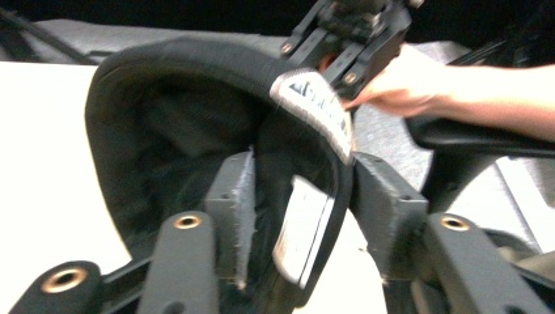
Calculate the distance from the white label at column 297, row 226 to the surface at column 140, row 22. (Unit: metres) 1.601 metres or so.
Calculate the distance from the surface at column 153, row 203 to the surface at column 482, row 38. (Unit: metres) 1.687 metres or so.
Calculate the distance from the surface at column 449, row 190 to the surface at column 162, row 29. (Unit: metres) 1.463 metres or so.
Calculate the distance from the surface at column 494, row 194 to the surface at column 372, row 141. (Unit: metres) 0.499 metres or so.
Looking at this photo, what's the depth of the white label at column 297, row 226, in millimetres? About 105 millimetres from the camera.
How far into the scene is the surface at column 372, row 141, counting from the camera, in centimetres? It's roughly 120.2 centimetres from the lens.
